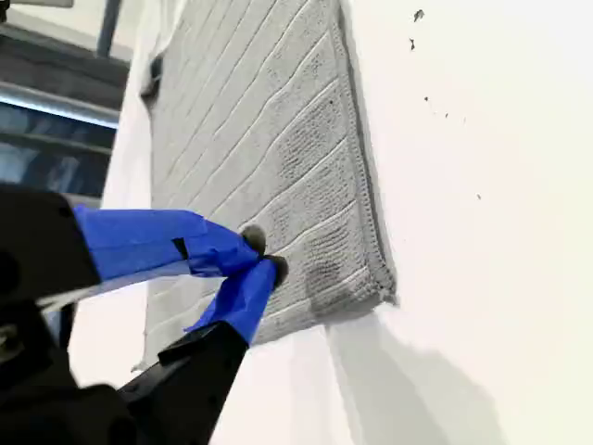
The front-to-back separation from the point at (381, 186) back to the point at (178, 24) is 24.6cm.
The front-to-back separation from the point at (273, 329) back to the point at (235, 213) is 4.8cm.
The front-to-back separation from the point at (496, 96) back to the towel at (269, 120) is 10.0cm.
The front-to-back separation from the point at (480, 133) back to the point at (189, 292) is 15.3cm.
